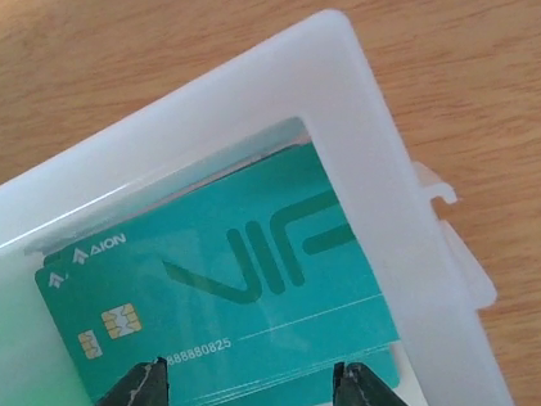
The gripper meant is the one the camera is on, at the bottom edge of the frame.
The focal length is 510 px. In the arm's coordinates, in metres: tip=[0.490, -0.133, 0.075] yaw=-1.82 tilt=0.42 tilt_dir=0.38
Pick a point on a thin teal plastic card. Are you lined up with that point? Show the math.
Thin teal plastic card: pixel (243, 283)
Spot straight below the gripper: (287, 323)
Offset right in the picture: about -0.011 m
Offset up in the picture: about 0.011 m
Picture right, in the arm's axes = (cos(yaw), sin(yaw)) = (cos(-1.82), sin(-1.82)) = (-0.247, -0.969)
Picture up, in the arm's axes = (-sin(yaw), cos(yaw)) = (0.969, -0.247)
Move = offset right * picture right + offset up * picture up = -0.011 * (-0.247, -0.969) + 0.011 * (0.969, -0.247) = (0.013, 0.008) m
New position = tip + move = (0.490, -0.133) + (0.013, 0.008) = (0.503, -0.125) m
Length of the move = sqrt(0.013^2 + 0.008^2) = 0.015 m
Lined up (within 0.02 m)? 0.015 < 0.02, so yes
